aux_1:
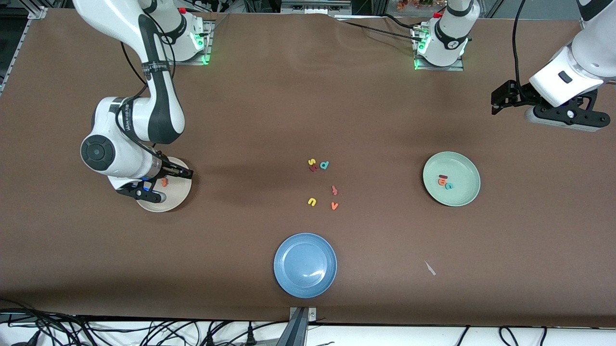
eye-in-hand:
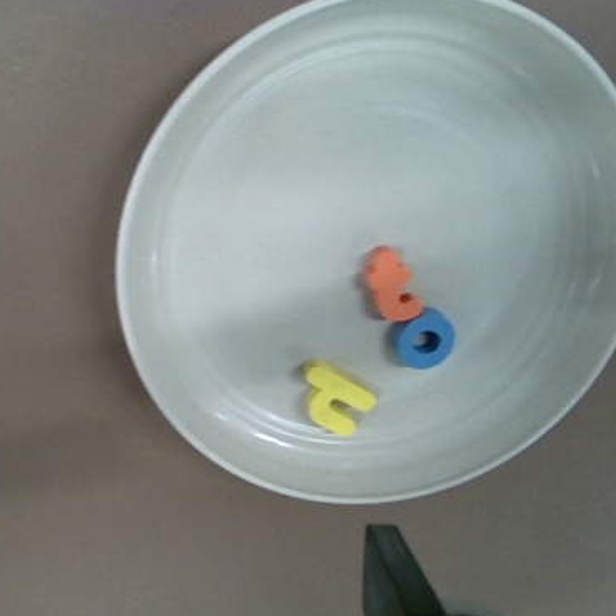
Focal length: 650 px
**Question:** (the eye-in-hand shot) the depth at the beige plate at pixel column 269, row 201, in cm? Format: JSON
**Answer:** {"estimate_cm": 24.6}

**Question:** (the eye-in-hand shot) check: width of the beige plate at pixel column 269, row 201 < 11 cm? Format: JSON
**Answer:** {"estimate": false}

